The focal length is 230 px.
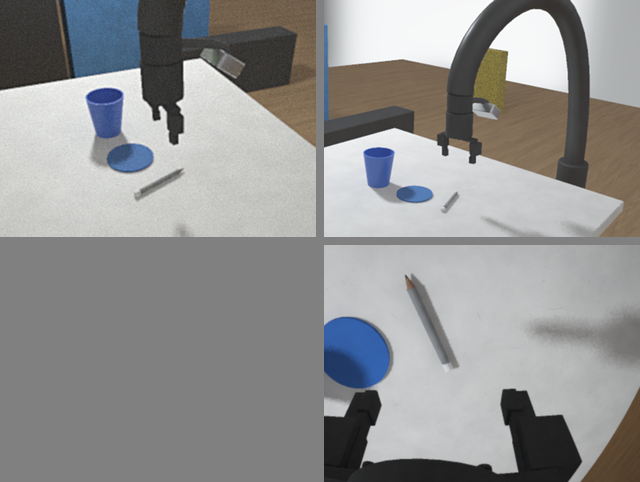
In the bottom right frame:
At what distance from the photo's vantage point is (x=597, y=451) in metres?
0.39

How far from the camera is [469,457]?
0.34 metres

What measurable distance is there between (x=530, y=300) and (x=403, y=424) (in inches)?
8.52

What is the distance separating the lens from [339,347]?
20.2 centimetres

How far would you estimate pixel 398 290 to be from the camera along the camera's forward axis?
18.8 cm

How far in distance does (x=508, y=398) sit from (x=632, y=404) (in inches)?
70.37

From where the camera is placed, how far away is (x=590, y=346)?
0.823ft

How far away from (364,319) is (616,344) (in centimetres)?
29.3

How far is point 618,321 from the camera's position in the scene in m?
0.24

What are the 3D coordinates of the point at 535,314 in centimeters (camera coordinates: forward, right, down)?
(22.1, 5.4, -4.9)

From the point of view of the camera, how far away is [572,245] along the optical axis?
0.19 m

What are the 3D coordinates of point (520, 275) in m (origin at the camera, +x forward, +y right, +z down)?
(0.197, 0.037, -0.081)

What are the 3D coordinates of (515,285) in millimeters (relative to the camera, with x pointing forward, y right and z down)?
(202, 32, -72)

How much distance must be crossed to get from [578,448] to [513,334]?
0.28 meters

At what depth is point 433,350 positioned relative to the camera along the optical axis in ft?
0.74

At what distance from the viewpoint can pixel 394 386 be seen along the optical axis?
243 millimetres
